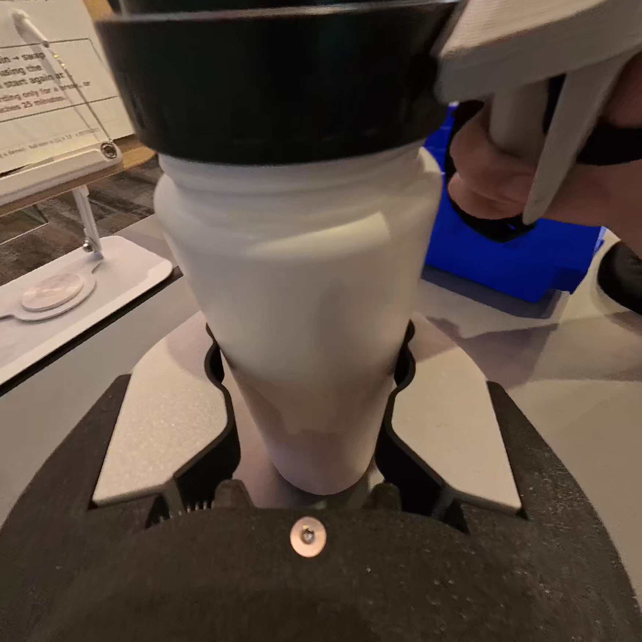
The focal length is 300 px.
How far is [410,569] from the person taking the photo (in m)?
0.04

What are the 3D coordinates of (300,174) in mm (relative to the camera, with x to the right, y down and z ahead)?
(-4, -25, 51)

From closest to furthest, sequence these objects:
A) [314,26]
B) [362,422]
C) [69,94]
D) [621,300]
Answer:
[314,26], [362,422], [69,94], [621,300]

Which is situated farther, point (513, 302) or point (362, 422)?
point (513, 302)

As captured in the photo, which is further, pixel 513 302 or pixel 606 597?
pixel 513 302

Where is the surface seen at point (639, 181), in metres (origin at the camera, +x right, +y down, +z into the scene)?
(0.118, -0.052, 0.116)

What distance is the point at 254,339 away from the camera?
0.08 m

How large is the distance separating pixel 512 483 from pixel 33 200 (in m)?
0.33

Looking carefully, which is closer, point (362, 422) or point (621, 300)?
point (362, 422)

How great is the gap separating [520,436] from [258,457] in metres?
0.17

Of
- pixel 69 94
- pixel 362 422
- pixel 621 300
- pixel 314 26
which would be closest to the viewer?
pixel 314 26

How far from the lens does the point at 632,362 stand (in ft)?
0.80

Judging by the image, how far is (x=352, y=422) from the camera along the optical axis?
0.11 metres

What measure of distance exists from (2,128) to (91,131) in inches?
2.21

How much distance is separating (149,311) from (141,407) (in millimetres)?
276

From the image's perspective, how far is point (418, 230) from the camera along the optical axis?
6.5 cm

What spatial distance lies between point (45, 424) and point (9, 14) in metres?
0.30

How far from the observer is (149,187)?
7.919 feet

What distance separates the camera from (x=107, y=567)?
4.4 centimetres

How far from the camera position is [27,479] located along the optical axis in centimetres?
19.9

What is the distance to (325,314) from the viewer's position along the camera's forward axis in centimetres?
6.8

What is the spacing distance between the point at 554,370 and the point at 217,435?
10.73 inches

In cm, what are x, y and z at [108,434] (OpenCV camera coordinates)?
(-5.0, 2.7, 6.7)
